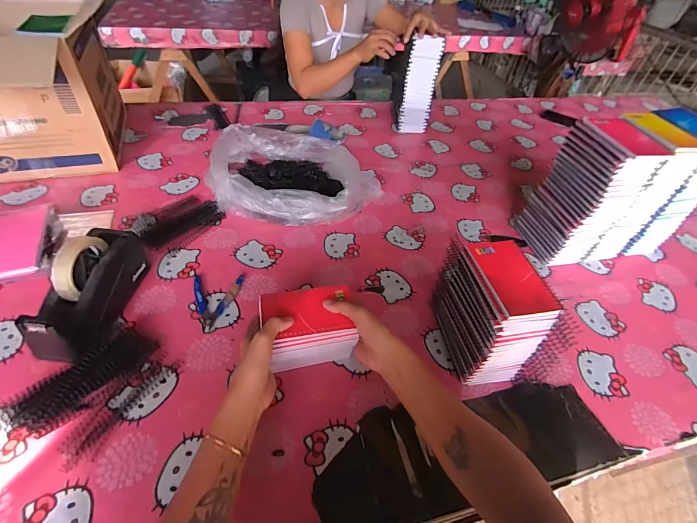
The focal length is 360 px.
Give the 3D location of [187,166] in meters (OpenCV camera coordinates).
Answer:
(-0.427, -0.253, 0.953)

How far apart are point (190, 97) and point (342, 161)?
2019mm

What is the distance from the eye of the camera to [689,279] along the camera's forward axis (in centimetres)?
82.1

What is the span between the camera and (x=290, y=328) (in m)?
0.502

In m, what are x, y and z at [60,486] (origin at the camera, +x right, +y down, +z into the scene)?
(-0.347, 0.271, 0.456)

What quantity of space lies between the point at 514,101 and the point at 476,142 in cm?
46.8

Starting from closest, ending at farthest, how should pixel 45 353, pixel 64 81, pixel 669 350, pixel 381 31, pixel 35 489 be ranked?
pixel 35 489 → pixel 45 353 → pixel 669 350 → pixel 64 81 → pixel 381 31

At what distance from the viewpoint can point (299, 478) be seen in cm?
47.8

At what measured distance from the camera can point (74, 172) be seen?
34.56 inches

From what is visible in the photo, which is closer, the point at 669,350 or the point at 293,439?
the point at 293,439

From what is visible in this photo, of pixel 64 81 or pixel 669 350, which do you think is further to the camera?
pixel 64 81

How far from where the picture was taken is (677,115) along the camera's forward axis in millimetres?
703

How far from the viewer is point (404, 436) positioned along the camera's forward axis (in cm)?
52.5

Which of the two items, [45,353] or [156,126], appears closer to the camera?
[45,353]

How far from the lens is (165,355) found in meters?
0.580

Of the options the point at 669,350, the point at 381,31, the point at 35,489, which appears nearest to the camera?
the point at 35,489

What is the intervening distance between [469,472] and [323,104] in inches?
47.44

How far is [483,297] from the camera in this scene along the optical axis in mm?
497

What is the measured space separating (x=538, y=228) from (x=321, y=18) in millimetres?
991

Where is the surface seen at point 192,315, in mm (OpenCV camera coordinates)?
(-269, 93, 633)

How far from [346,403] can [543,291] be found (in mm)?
327

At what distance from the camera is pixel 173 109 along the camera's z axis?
114.8 cm

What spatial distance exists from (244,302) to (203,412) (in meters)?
0.195
